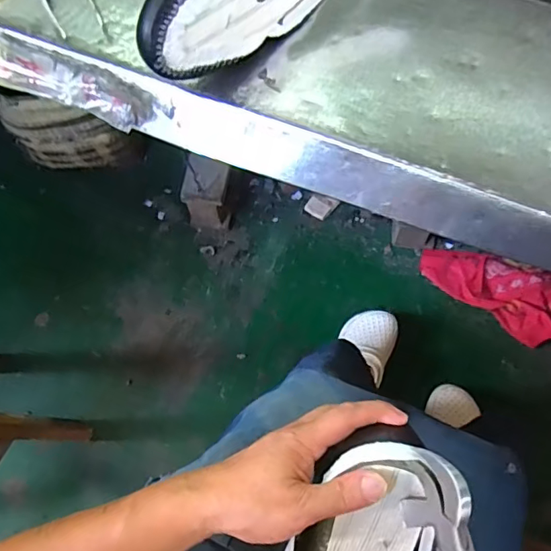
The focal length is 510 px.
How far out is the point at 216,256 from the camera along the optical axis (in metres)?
1.230

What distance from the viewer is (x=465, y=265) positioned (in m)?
1.175

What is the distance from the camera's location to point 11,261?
1276mm

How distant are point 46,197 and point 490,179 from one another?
118.1cm

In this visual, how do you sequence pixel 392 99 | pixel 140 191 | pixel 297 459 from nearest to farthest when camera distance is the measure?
pixel 297 459 < pixel 392 99 < pixel 140 191

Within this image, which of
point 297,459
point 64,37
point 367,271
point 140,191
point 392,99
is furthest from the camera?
point 140,191

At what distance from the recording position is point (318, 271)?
1.205 meters

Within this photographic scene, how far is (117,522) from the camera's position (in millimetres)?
316

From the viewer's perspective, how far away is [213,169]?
3.812 feet

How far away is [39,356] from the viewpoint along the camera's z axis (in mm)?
1120

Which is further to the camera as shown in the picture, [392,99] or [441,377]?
[441,377]

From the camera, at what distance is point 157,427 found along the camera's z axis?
106.8 centimetres

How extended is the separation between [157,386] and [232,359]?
0.175m

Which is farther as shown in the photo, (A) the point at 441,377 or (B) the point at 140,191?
(B) the point at 140,191

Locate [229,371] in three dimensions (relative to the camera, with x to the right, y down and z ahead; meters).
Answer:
(-0.101, 0.214, 1.097)

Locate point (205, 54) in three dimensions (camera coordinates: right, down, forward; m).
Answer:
(-0.059, -0.182, 0.468)

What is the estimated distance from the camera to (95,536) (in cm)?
31.1

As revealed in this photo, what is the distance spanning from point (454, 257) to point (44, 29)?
92.8 cm

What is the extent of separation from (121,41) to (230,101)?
14.1cm

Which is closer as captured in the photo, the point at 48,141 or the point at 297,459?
the point at 297,459

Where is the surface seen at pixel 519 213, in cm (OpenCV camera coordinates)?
(19.6, -4.6, 42.2)

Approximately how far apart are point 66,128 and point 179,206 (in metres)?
0.296

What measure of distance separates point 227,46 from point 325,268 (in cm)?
76.7
